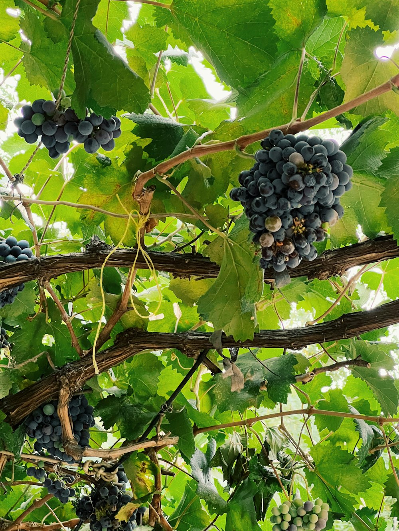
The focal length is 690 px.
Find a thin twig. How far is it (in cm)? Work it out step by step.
Position in the image: (64, 318)
Opposite edges: (47, 281), (82, 355)
Apparent size = √((82 - 47)² + (355 - 281)²) = 82 px
Real size ≈ 12.7 cm
Distance = focal length × real size / apparent size = 690 × 12.7 / 82 = 106.9 cm
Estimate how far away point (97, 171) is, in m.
0.970
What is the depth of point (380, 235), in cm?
94.0
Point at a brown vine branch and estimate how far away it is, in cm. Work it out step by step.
Position in the image: (332, 368)
Opposite edges: (295, 378), (367, 361)
Apparent size = √((367 - 295)² + (378 - 361)²) = 74 px
Real size ≈ 11.4 cm
Distance = focal length × real size / apparent size = 690 × 11.4 / 74 = 106.3 cm
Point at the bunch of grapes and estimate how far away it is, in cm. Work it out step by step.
Position in the image: (293, 195)
Opposite edges: (274, 269), (309, 137)
Apparent size = √((309 - 274)² + (269 - 137)²) = 137 px
Real size ≈ 14.9 cm
Distance = focal length × real size / apparent size = 690 × 14.9 / 137 = 75.0 cm
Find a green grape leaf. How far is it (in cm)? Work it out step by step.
Position in the image: (234, 287)
Opposite edges: (229, 335), (243, 219)
Apparent size = √((243 - 229)² + (335 - 219)²) = 117 px
Real size ≈ 15.5 cm
Distance = focal length × real size / apparent size = 690 × 15.5 / 117 = 91.4 cm
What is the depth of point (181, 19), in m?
0.871
